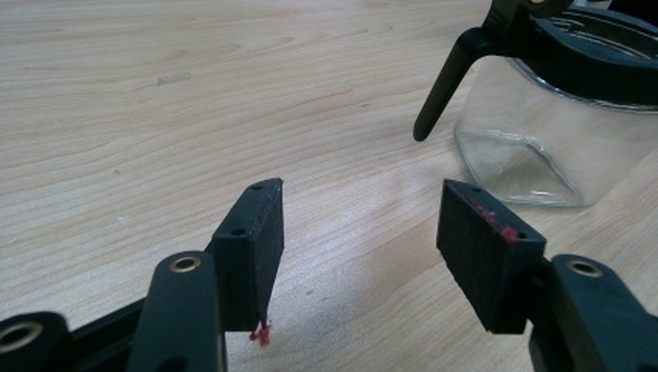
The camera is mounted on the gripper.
* **depth to point (553, 326):** 61 mm
* **farther from viewpoint point (553, 160) vs point (76, 217):** point (553, 160)
* **measured depth of point (394, 36):** 333 mm
* **closer to viewer point (11, 137) vs point (484, 55):** point (484, 55)
* **point (103, 185) depth value:** 156 mm
